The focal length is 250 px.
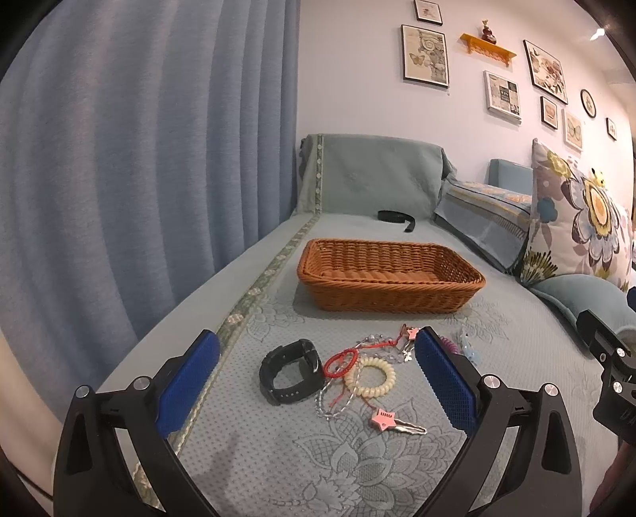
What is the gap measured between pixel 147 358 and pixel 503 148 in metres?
1.948

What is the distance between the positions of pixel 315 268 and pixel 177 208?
339mm

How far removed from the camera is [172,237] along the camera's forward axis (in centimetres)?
46.8

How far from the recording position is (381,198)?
121.6 cm

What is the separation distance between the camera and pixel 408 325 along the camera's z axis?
322 millimetres

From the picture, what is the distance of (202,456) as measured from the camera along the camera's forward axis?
140 mm

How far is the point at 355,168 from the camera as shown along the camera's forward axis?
121.8 cm

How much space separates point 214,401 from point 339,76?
1622mm

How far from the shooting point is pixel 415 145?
3.810ft

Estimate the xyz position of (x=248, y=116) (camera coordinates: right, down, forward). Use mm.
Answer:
(-234, -492, 693)

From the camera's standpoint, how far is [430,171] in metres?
1.164

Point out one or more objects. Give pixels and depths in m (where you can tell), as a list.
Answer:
- black strap (396, 218): 1.120 m
- red cord bracelet (340, 362)
- black watch (290, 372): 0.246 m
- blue curtain (139, 159): 0.322 m
- silvery bead chain (334, 401)
- cream coil bracelet (369, 381)

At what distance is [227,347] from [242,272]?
0.821 ft

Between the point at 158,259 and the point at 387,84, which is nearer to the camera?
the point at 158,259

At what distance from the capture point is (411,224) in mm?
998

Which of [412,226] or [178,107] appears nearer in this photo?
[178,107]

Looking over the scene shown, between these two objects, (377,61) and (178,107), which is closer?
(178,107)

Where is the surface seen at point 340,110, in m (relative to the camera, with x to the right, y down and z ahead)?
(0.135, -0.907, 1.256)
